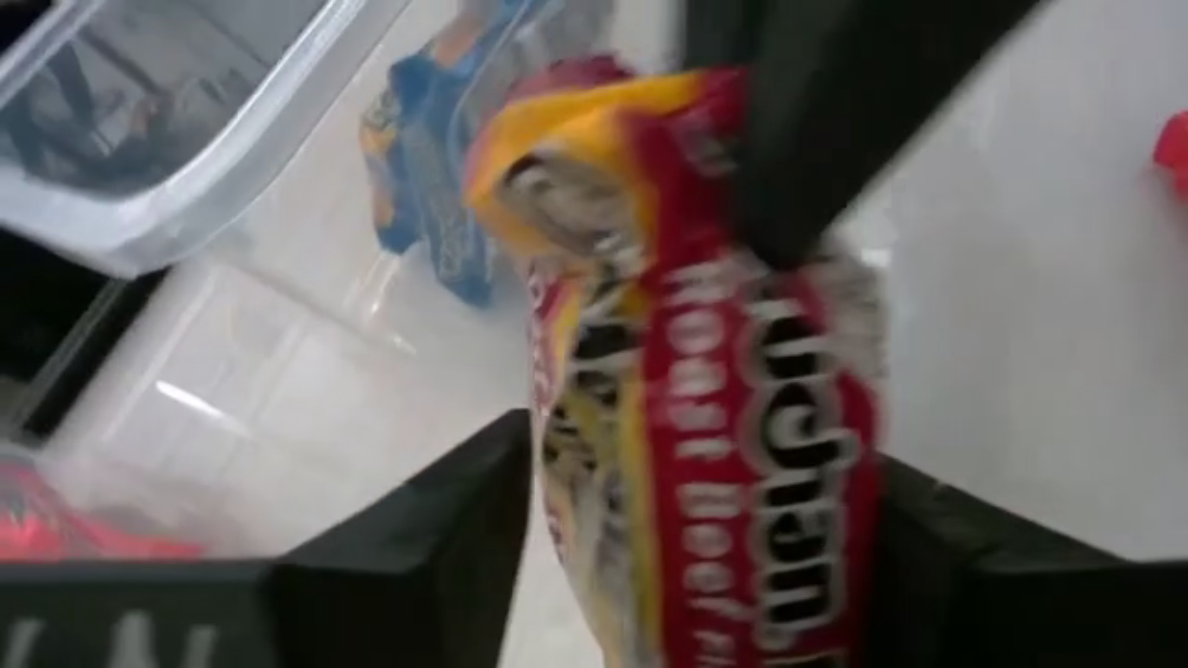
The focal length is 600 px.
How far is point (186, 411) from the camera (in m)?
0.321
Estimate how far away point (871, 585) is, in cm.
7.3
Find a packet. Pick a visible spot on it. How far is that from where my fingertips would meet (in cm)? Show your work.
Where the fingertips would meet: pixel (654, 445), depth: about 11.0 cm
Packet: pixel (708, 355), depth: about 6.2 cm
Ahead = object depth - fingertip depth = 6.2 - 11.0 = -4.8 cm
Right of the fingertips: about 0.1 cm
Down from the fingertips: about -1.7 cm
Distance = sqrt(ahead^2 + right^2 + down^2) = sqrt((-4.8)^2 + 0.1^2 + (-1.7)^2) = 5.1 cm
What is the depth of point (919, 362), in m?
0.190
